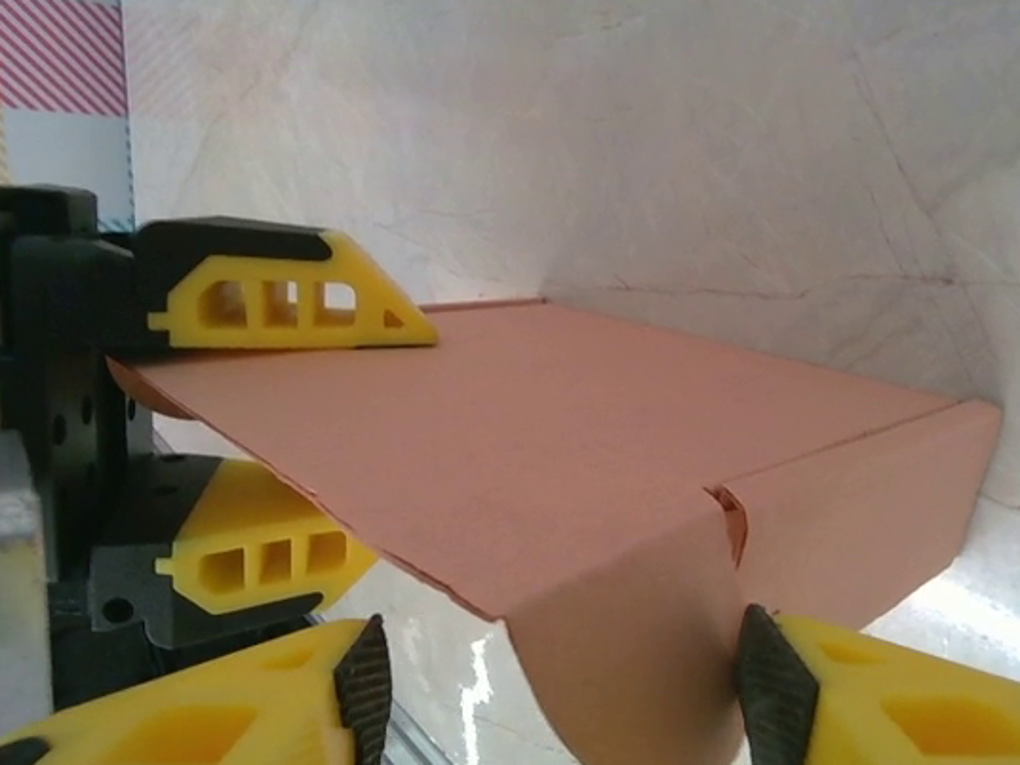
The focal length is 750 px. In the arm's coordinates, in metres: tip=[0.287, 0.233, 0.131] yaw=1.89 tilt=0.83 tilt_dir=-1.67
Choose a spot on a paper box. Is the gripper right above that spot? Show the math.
Paper box: at (526, 450)
Where the gripper would land: (928, 459)
Offset right in the image ≈ -0.025 m
Offset up in the image ≈ 0.019 m
Image right, in the arm's axes = (cos(yaw), sin(yaw)) = (cos(1.89), sin(1.89)) = (-0.314, 0.949)
Image up, in the arm's axes = (-sin(yaw), cos(yaw)) = (-0.949, -0.314)
Move = offset right × image right + offset up × image up = -0.025 × (-0.314, 0.949) + 0.019 × (-0.949, -0.314) = (-0.010, -0.030) m
Goal = tip + move = (0.287, 0.233) + (-0.010, -0.030) = (0.277, 0.203) m
Length of the move = √((-0.010)² + (-0.030)²) = 0.032 m
Lined up (within 0.02 m)? 0.032 ≥ 0.02, so no
